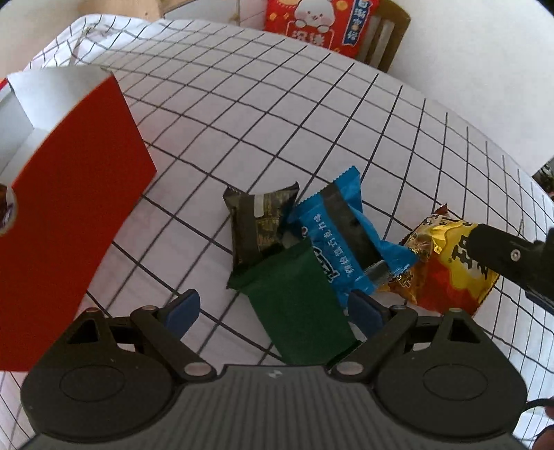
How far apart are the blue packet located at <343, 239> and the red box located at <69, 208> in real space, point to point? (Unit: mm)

Approximately 177 mm

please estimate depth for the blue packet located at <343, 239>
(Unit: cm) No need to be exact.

Approximately 16 cm

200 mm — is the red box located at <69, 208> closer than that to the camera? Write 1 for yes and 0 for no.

1

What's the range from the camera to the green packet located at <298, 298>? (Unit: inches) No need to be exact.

Approximately 6 in

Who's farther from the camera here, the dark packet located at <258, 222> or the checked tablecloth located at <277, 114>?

The checked tablecloth

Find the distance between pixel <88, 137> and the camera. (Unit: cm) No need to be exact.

Approximately 12 cm

